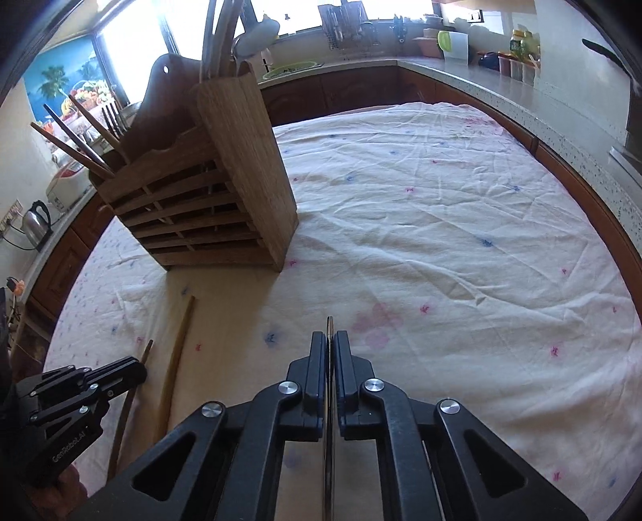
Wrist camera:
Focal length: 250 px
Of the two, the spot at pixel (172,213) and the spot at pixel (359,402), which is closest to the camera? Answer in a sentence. Checking the spot at pixel (172,213) against the spot at pixel (359,402), the one with less depth is the spot at pixel (359,402).
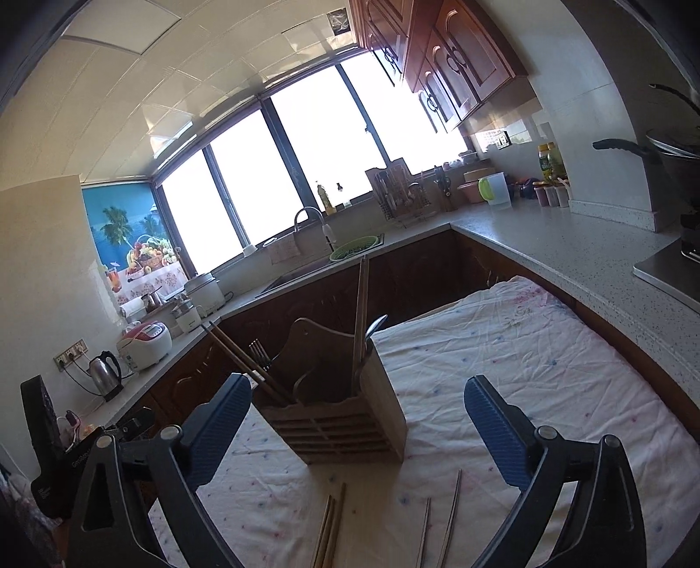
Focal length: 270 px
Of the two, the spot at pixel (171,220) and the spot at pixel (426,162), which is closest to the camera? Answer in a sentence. Checking the spot at pixel (171,220) against the spot at pixel (426,162), the one with less depth is the spot at pixel (426,162).
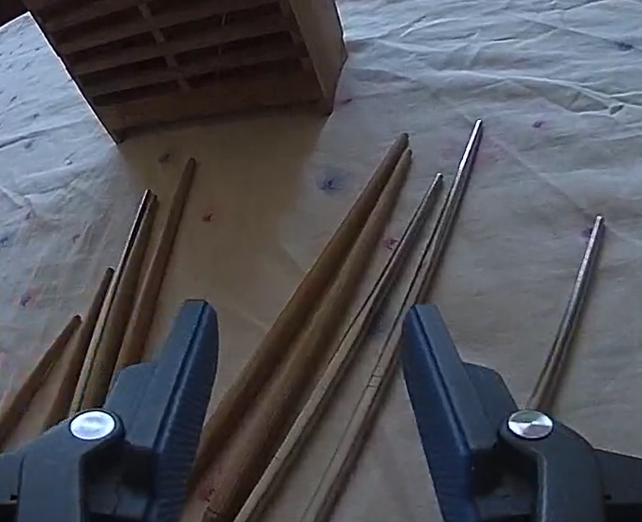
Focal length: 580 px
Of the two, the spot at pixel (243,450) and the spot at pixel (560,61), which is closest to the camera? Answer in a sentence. Checking the spot at pixel (243,450) against the spot at pixel (560,61), the one with less depth is the spot at pixel (243,450).
